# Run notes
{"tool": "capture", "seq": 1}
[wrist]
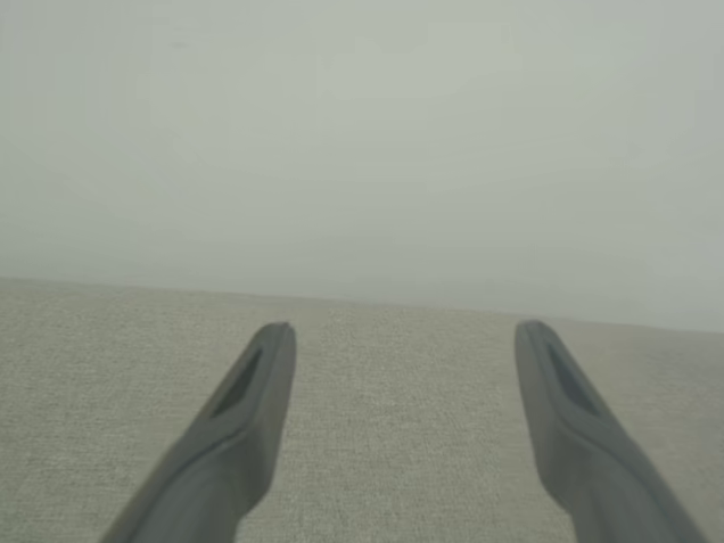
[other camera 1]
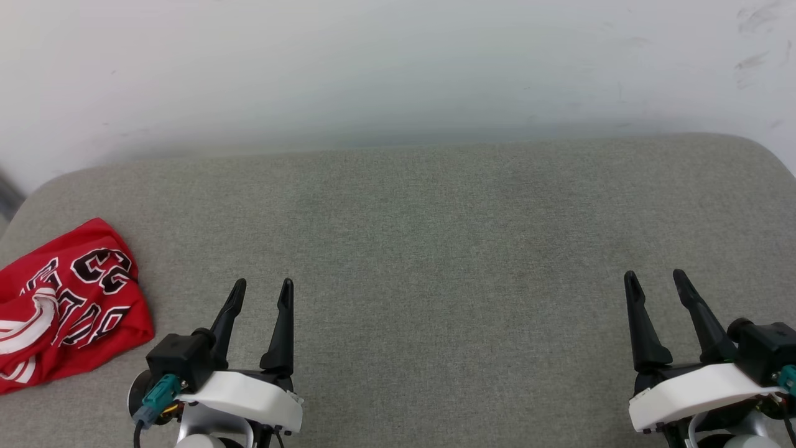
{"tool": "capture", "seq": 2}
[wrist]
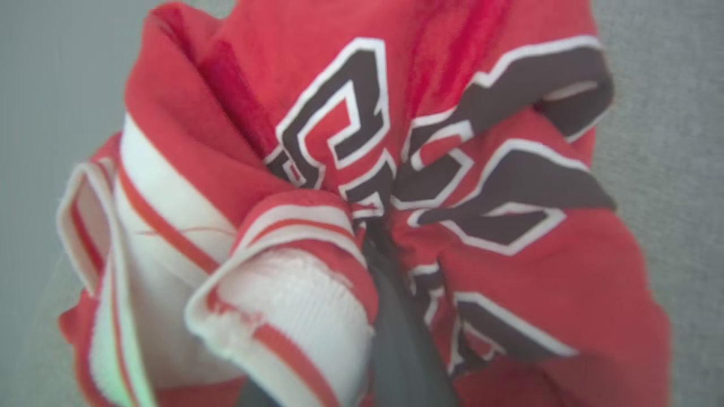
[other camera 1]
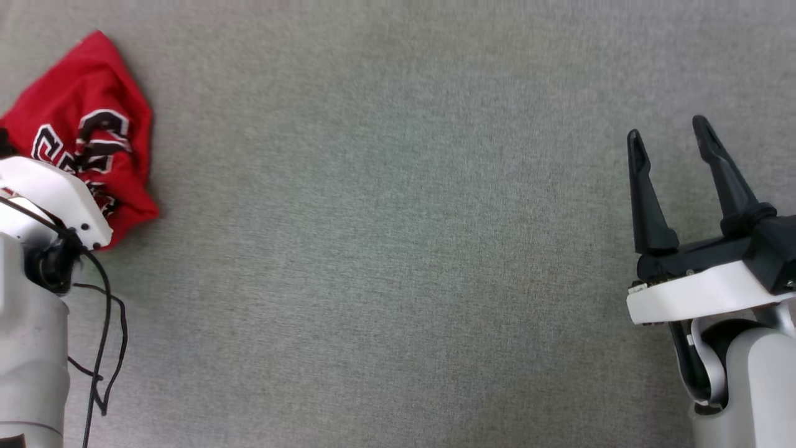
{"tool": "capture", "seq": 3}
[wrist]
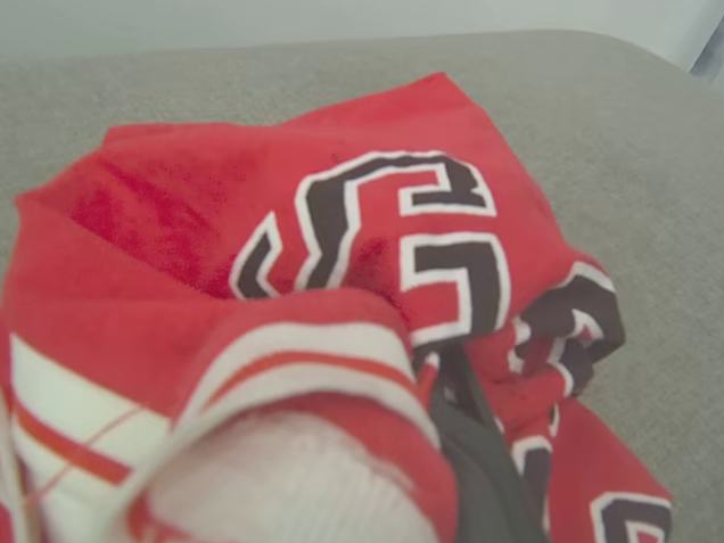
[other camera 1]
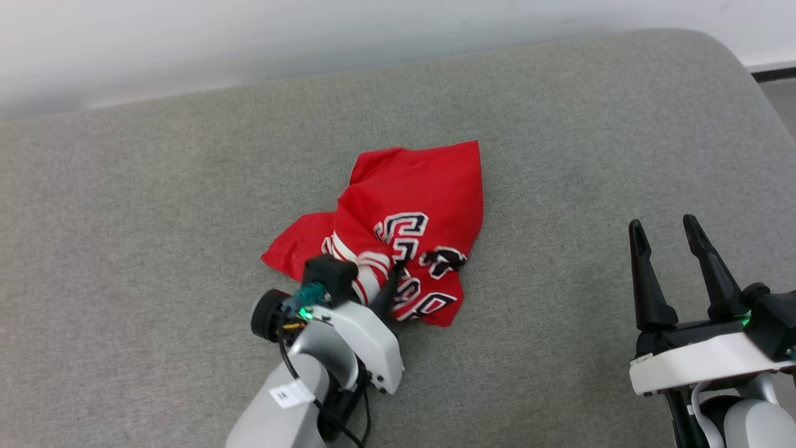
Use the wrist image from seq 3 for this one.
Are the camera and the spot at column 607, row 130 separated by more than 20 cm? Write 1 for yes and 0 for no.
1
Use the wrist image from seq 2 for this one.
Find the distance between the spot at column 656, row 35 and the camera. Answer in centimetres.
Depth: 11.8 cm.
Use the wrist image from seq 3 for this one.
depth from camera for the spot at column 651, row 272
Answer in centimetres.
23.7 cm.
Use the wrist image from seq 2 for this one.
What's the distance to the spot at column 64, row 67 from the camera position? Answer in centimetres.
30.3 cm from the camera.
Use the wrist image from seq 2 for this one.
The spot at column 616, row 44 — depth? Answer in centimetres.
Its depth is about 12.0 cm.
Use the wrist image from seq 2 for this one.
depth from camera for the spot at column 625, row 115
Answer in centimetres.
About 11.1 cm from the camera.
